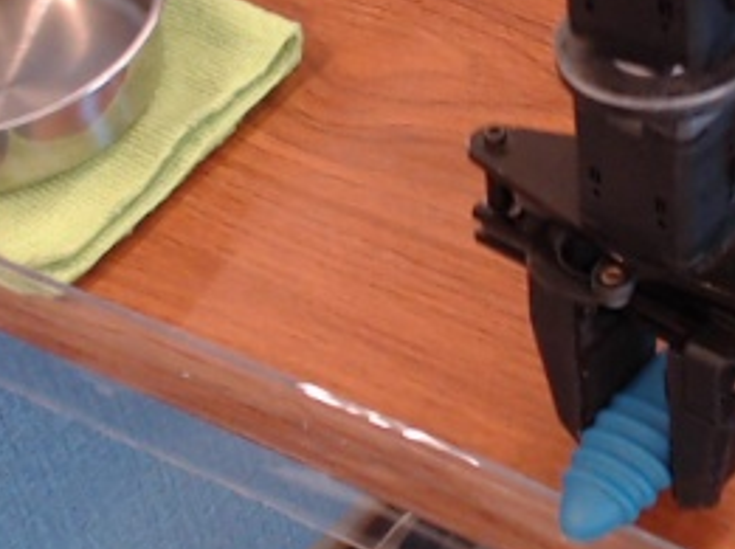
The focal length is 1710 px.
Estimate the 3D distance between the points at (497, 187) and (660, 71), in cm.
7.9
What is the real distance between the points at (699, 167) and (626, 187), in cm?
1.7
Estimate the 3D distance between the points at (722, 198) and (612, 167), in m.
0.022
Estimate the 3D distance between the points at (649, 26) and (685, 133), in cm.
2.2
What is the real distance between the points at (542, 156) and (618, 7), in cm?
6.6
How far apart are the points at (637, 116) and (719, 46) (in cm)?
2.0
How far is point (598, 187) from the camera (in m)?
0.337
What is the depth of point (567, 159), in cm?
36.2
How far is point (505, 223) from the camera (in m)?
0.377
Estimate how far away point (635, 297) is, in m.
0.359
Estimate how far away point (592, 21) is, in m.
0.311
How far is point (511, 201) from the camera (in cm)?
37.9
